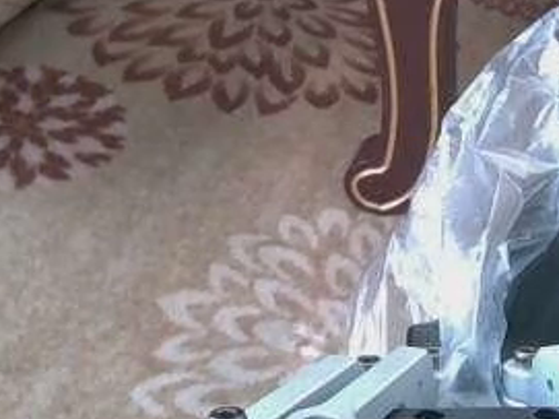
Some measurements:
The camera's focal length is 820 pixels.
depth from camera for pixel (15, 69)
101.4 cm

What depth does the camera see pixel (312, 100) at?
102.1 cm

In this picture, how far from the camera is pixel (419, 71)?
75.3 cm

Tell me how far into the scene pixel (293, 17) sits, measured from the camera.
116.3 cm

